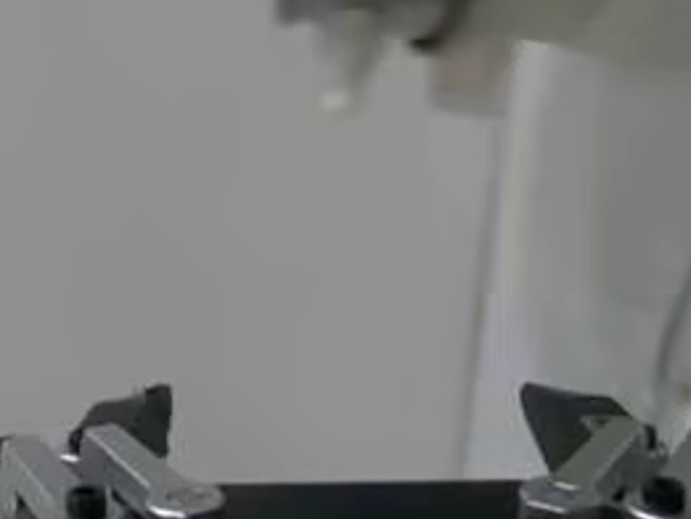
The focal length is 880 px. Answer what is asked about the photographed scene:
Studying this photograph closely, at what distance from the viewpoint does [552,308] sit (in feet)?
2.049

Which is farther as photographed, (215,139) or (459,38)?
(215,139)

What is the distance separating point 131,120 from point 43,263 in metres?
0.140

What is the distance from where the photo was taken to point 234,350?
0.753 metres

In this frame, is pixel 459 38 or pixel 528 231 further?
pixel 528 231

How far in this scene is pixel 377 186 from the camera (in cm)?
76.1

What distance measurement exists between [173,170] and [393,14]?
0.390 m

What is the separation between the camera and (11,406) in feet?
2.378

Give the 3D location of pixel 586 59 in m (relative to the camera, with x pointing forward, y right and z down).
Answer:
(0.595, 0.162, -0.136)

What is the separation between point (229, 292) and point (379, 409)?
168mm

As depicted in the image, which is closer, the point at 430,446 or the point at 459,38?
the point at 459,38

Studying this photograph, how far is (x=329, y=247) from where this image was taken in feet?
2.489

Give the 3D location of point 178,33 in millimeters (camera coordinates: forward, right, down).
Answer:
(717, -141, -190)

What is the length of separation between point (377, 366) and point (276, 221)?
0.510 feet

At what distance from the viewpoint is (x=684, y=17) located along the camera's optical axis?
0.361 metres

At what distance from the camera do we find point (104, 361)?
0.735m

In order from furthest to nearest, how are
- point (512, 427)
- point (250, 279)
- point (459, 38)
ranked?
point (250, 279)
point (512, 427)
point (459, 38)

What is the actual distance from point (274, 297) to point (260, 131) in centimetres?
14.3

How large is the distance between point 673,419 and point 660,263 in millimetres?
82

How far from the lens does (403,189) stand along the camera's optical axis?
2.509 ft

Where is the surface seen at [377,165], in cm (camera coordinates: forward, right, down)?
(75.9, 2.6, -8.2)

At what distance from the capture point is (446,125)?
30.19 inches

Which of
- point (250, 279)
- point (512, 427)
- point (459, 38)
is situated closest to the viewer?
point (459, 38)
